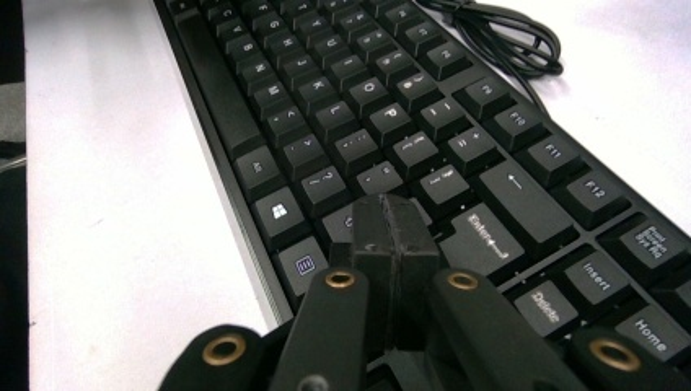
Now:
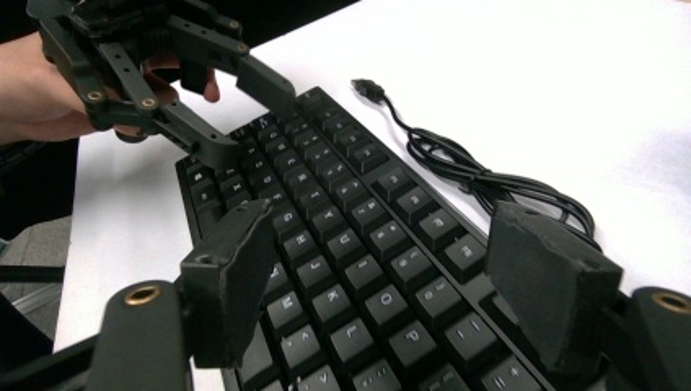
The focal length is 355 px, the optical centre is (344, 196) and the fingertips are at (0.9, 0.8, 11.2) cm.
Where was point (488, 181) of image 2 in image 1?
[470, 10]
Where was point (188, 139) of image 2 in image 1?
out of view
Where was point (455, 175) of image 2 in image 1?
[441, 4]
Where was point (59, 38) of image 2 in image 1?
out of view
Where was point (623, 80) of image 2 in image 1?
out of view
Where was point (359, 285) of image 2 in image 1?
[344, 78]
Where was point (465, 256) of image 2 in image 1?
[444, 58]
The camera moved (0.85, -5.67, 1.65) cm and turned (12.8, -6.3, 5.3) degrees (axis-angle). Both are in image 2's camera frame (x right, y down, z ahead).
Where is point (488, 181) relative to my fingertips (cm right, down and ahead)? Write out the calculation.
Match in image 1: (470, 10)
Lens distortion: small
Corrected for the turn = (470, 10) rotated by (-12.8, 6.3, -5.3) degrees = (489, 85)
Shift in y = 85 - 181 = -96 px
Pixels from centre = 85 - 196 = -111 px
Depth = (focal length * move down - pixels from centre * move ahead) / shift = (355 * (-5.67) - (-111) * 1.65) / (-96) = (-2012.85 - (-183.15)) / (-96) = -1829.7 / (-96) = 19.1 cm
Right of the camera = (x - centre x) * depth / focal length = (488 - 344) * 19.1 / 355 = 7.7 cm
Down from the camera = (y - centre y) * depth / focal length = (181 - 196) * 19.1 / 355 = -0.8 cm
From the fingertips = (right, down, depth) - fingertips = (7.7, -0.8, 19.1) - (0.9, 0.8, 11.2) = (6.8, -1.6, 7.9) cm
Between the fingers? no
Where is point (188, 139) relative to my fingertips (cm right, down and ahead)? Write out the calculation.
Match in image 1: out of view, so can't triangulate
Depth by eye: about 18.3 cm
Right of the camera = (x - centre x) * depth / focal length = (188 - 344) * 18.3 / 355 = -8.0 cm
Down from the camera = (y - centre y) * depth / focal length = (139 - 196) * 18.3 / 355 = -2.9 cm
From the fingertips = (right, down, depth) - fingertips = (-8.0, -2.9, 18.3) - (0.9, 0.8, 11.2) = (-8.9, -3.7, 7.1) cm
Between the fingers? no
